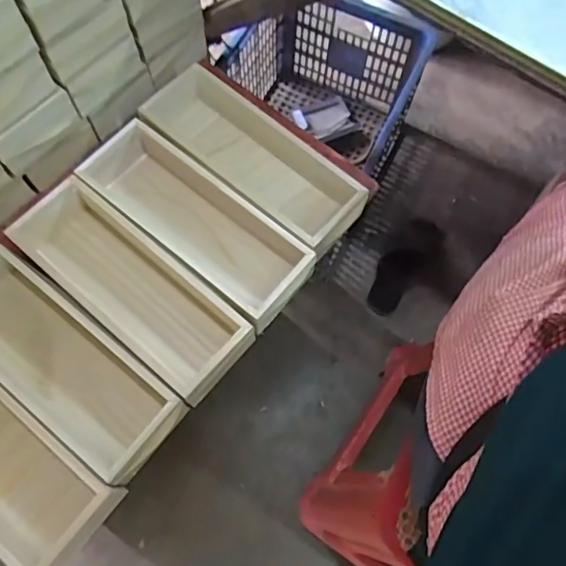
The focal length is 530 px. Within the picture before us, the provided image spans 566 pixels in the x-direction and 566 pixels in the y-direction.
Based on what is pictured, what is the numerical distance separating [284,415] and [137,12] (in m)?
0.720

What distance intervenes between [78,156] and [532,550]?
674 mm

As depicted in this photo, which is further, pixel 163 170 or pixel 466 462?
pixel 163 170

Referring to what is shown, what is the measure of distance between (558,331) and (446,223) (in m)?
0.938

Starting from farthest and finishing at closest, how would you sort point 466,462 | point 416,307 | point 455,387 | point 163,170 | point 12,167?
point 416,307 > point 163,170 > point 12,167 > point 455,387 > point 466,462

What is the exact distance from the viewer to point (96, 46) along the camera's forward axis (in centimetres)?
59.1

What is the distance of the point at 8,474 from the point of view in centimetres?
55.3

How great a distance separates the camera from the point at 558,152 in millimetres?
1266

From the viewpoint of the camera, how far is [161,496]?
959 mm

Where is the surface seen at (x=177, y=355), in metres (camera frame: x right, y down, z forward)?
(-0.119, 0.082, 0.601)

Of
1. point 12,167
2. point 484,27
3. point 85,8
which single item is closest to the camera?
point 484,27

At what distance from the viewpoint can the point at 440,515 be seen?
32.2 cm

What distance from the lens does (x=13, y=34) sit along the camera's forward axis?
49.8 cm

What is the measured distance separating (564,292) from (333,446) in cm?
67.6

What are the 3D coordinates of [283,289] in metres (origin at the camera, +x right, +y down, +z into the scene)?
(0.000, 0.007, 0.580)

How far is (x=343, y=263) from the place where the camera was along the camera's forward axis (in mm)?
1126

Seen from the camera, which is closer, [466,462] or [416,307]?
[466,462]

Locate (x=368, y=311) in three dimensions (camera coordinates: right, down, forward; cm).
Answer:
(17.6, 5.9, 110.1)

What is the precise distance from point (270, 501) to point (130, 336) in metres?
0.530

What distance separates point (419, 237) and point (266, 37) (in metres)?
0.527

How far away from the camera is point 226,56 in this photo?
99.9cm

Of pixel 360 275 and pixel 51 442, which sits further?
pixel 360 275

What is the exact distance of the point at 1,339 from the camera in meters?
0.600
